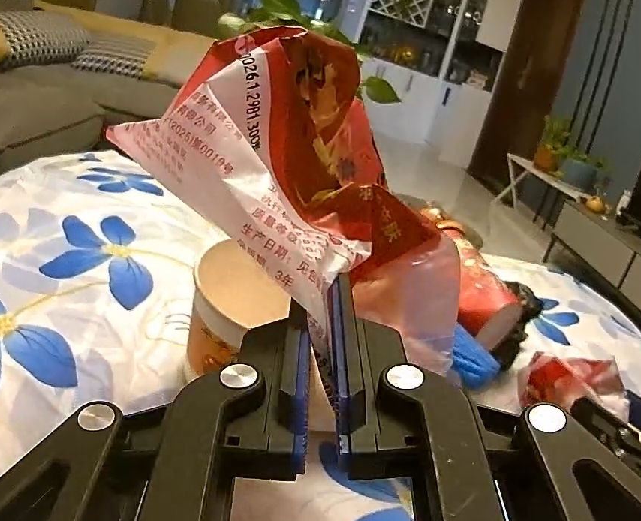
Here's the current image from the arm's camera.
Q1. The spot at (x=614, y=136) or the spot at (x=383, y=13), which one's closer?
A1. the spot at (x=614, y=136)

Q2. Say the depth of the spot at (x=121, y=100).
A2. roughly 1.42m

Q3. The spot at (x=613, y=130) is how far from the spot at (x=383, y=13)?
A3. roughly 2.92m

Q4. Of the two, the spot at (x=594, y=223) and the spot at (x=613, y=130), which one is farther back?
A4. the spot at (x=613, y=130)

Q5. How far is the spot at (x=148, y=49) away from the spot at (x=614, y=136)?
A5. roughly 2.67m

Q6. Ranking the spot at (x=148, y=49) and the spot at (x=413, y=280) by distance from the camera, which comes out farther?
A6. the spot at (x=148, y=49)

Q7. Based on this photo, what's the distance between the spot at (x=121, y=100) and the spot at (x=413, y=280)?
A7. roughly 1.56m

